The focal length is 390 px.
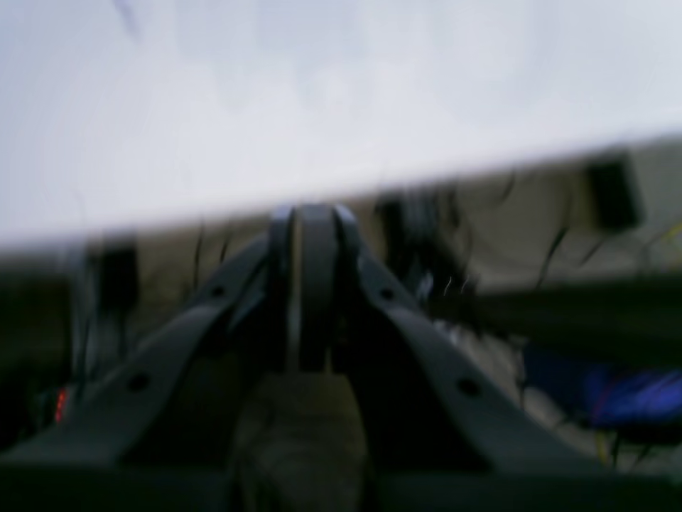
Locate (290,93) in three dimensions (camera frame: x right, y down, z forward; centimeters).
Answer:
(-2.4, -7.5, 17.7)

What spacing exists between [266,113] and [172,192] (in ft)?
0.187

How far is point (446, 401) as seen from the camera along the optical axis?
62 millimetres

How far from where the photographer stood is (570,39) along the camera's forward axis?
178mm

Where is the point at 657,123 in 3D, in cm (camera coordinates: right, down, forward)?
(13.2, -5.6, 17.4)

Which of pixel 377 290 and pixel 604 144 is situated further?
pixel 604 144

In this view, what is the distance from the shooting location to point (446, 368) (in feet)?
0.229

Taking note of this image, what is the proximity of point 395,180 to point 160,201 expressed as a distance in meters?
0.108

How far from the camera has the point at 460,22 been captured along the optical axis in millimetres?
180

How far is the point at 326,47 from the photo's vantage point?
0.587 feet

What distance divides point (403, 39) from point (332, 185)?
0.244 feet

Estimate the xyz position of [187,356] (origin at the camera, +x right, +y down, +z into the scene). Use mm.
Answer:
(-28, 18, 66)

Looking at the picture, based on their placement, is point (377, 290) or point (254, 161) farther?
point (254, 161)

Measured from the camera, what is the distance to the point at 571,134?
173mm

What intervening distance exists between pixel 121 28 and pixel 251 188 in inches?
4.18

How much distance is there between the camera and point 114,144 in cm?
17.6

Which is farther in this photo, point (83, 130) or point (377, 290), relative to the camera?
point (83, 130)

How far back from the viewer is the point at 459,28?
17.9cm

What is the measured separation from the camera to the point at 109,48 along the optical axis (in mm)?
180

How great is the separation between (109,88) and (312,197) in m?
0.114
